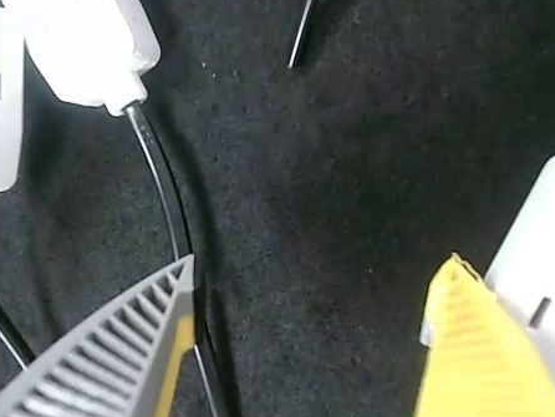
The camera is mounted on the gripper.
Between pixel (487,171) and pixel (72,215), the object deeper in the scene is pixel (72,215).
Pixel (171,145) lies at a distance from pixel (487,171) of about 8.2 centimetres.
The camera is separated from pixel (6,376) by 18.4 centimetres.
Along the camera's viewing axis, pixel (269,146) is 15.0 centimetres out.
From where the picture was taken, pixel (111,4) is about 14.5 centimetres away.
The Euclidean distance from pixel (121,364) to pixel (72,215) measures 8.6 centimetres.
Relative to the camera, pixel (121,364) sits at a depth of 9.3 centimetres.
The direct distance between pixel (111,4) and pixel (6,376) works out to 12.5 centimetres.
